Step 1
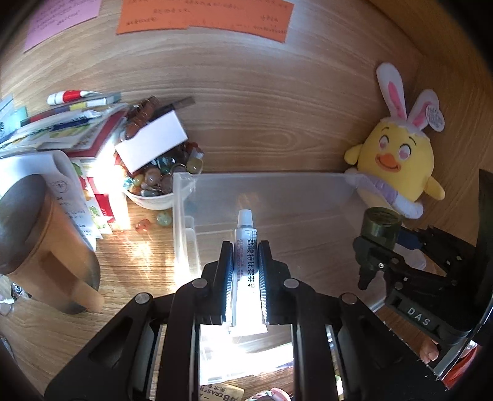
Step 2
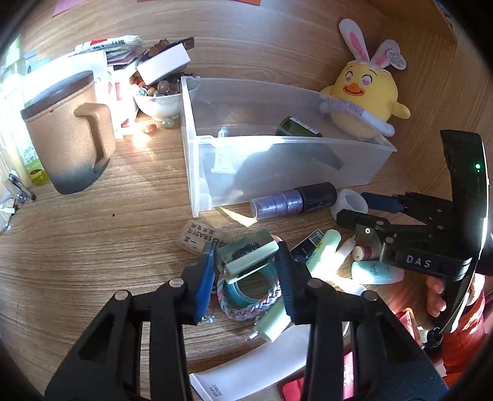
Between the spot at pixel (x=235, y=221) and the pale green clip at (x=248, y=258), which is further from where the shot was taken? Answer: spot at pixel (x=235, y=221)
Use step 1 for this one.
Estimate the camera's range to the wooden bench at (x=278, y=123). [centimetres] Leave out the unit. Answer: 27.0
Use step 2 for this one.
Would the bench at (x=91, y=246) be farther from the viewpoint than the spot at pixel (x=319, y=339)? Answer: Yes.
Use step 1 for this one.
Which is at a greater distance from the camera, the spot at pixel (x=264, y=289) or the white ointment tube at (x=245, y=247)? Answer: white ointment tube at (x=245, y=247)
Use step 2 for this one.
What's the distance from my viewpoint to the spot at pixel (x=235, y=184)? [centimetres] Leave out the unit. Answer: 15.3
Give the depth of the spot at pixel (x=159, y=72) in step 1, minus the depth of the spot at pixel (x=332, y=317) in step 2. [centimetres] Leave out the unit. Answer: 11.9
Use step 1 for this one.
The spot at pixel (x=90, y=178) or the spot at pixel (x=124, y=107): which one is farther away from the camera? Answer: spot at pixel (x=124, y=107)
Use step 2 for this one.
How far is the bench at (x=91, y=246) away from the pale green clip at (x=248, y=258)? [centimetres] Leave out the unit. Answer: 13.7
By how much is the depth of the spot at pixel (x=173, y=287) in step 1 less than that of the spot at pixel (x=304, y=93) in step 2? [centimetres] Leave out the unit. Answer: 9.9
